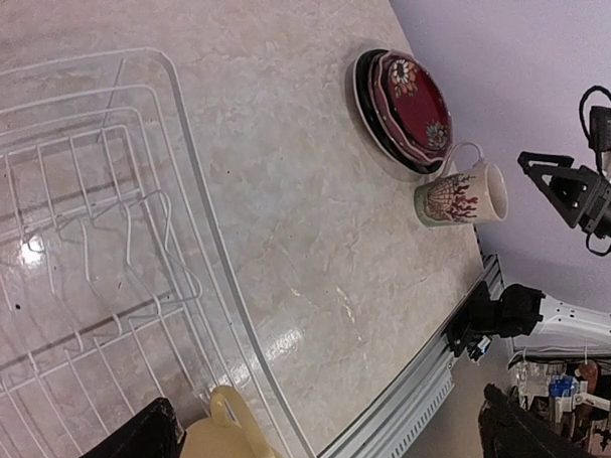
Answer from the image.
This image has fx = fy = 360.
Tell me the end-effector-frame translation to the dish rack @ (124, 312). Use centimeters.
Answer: Left by 17.3 cm, down by 8.7 cm, forward by 15.6 cm.
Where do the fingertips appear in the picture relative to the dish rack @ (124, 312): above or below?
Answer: Below.
